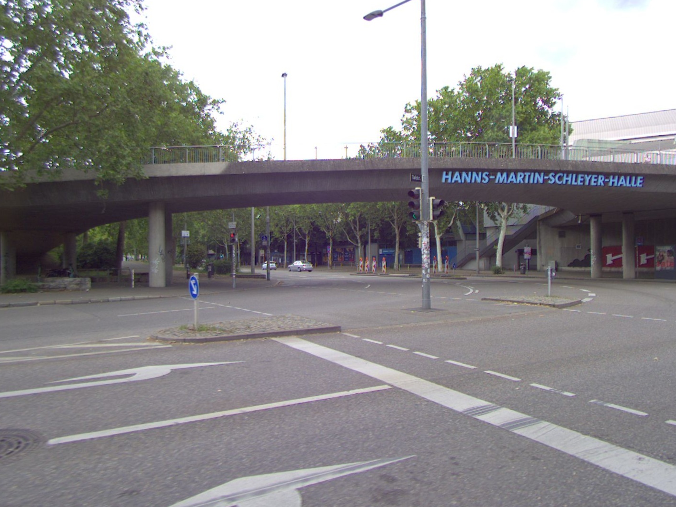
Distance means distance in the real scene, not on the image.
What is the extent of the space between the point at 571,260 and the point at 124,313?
50529 millimetres

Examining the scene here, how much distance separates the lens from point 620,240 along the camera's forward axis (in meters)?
39.4

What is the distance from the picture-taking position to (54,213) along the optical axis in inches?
1040

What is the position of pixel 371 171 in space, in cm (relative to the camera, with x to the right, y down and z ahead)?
(171, -410, 2462)

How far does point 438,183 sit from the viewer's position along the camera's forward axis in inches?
1032

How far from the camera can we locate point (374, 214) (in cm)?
6370

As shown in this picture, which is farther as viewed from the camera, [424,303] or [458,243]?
[458,243]

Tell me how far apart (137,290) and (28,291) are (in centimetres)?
380

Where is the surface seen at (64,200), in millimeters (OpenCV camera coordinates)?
(-13233, -2484, 21890)

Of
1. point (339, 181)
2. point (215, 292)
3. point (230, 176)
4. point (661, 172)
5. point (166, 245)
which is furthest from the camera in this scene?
point (661, 172)

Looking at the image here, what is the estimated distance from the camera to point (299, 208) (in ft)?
252

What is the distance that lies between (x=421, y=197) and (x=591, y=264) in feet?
113

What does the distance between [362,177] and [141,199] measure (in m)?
11.6

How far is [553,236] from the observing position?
53.3 metres

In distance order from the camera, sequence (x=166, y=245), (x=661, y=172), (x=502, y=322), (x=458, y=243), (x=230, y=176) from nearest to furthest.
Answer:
(x=502, y=322)
(x=230, y=176)
(x=166, y=245)
(x=661, y=172)
(x=458, y=243)

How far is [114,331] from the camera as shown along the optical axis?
27.3 ft

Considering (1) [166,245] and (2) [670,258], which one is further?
(2) [670,258]

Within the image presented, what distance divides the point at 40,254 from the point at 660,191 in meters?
55.2

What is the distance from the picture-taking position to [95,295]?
54.6ft

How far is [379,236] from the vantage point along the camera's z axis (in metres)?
72.7

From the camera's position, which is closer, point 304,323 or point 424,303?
point 304,323

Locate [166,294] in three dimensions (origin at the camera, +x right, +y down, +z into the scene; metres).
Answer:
(-6.66, 1.53, 17.75)

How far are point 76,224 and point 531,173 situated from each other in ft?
95.7
